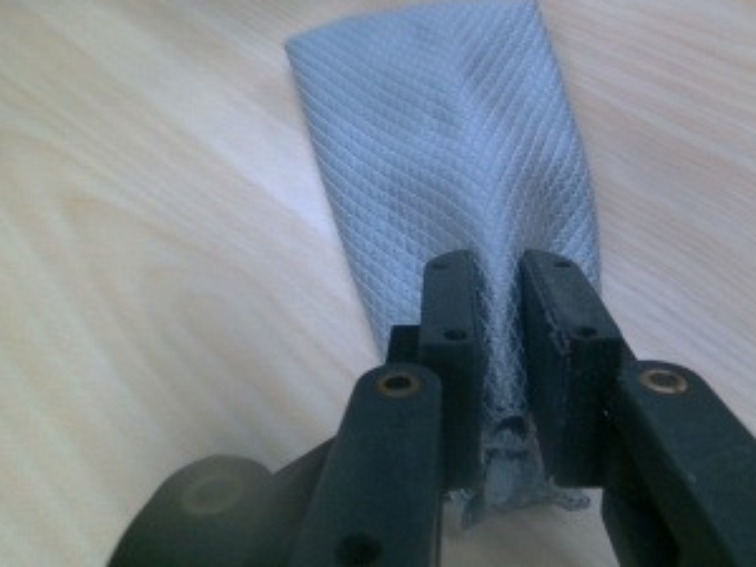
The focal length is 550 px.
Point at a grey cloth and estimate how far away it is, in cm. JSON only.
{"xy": [442, 129], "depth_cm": 13.1}
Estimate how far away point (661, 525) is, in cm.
6.1
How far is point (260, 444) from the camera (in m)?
0.12
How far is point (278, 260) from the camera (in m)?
0.14
